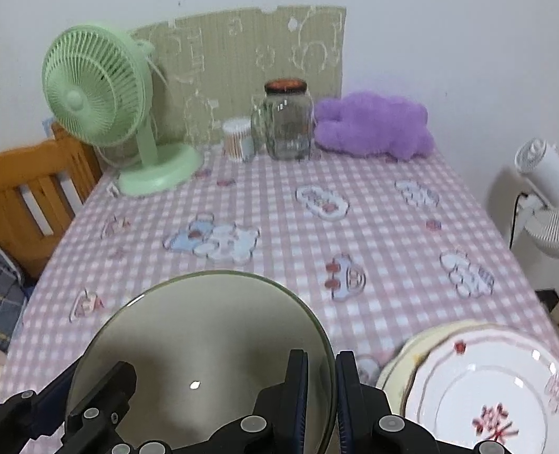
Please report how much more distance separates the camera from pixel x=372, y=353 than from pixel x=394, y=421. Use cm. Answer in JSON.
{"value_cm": 21.5}
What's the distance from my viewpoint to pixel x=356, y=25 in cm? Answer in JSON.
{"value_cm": 51.3}
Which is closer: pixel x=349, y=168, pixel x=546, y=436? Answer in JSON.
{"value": "pixel x=546, y=436"}
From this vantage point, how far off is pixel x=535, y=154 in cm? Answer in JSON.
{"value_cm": 49.6}
